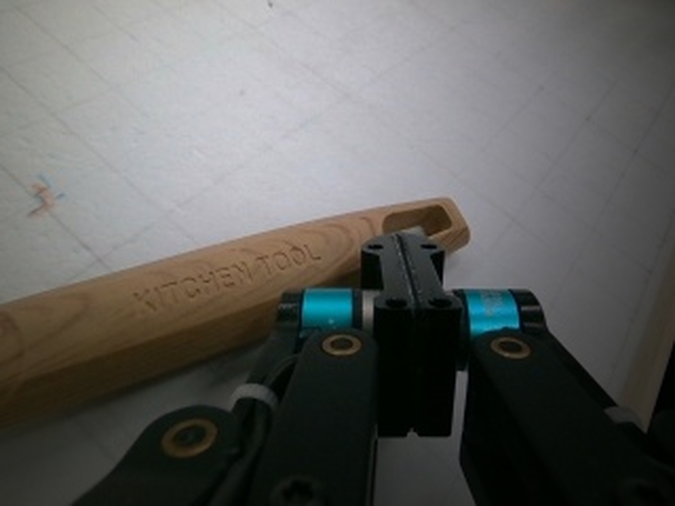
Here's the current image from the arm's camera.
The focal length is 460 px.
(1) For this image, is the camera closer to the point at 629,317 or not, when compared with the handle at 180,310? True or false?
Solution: false
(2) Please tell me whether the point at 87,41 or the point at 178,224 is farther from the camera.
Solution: point at 87,41
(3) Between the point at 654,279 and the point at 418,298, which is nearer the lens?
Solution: point at 418,298
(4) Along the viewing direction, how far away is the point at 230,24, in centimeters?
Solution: 17.5
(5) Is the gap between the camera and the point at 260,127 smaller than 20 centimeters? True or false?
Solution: true
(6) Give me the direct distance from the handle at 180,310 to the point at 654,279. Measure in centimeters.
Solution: 15.2
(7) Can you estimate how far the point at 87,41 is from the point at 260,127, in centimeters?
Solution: 6.5
